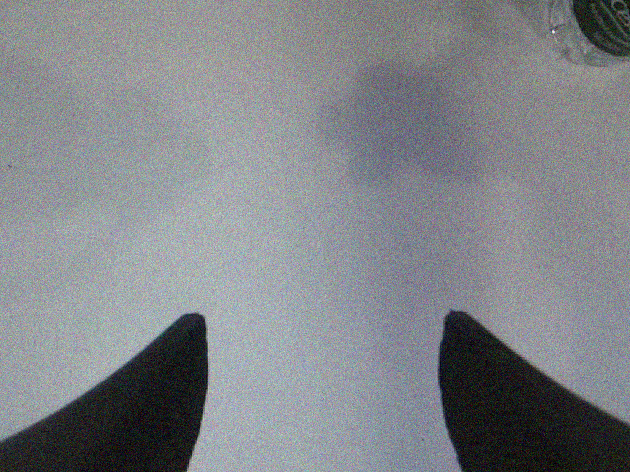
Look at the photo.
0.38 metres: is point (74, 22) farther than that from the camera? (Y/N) N
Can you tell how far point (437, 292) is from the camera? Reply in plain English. Depth: 0.284 metres.
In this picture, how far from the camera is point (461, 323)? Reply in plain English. Around 0.111 metres.
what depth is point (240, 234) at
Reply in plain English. Maybe 0.274 metres.
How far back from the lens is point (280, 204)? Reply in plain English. 0.276 metres from the camera.
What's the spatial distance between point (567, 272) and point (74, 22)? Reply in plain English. I'd say 0.313 metres.
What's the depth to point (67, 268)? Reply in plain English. The depth is 0.268 metres.
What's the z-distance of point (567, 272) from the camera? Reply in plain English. About 0.289 metres from the camera.
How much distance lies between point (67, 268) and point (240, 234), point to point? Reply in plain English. The distance is about 0.096 metres.
